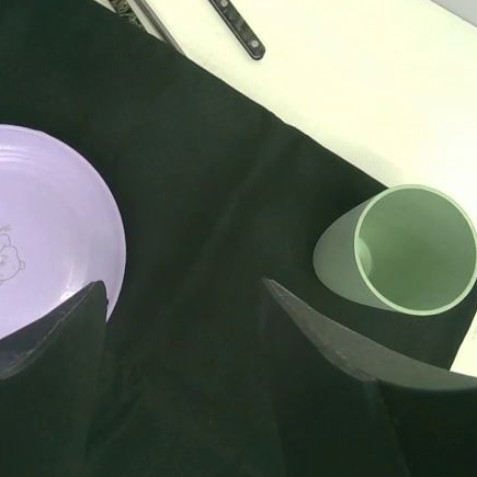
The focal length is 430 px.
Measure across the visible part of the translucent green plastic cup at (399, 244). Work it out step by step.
Physical span ≈ 7.7 cm
Edge pixels: (386, 308), (412, 186)
Apparent span = √((412 − 386)² + (308 − 186)²) = 125 px
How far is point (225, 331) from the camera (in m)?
0.336
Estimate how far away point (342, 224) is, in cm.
28.8
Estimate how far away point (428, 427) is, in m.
0.049
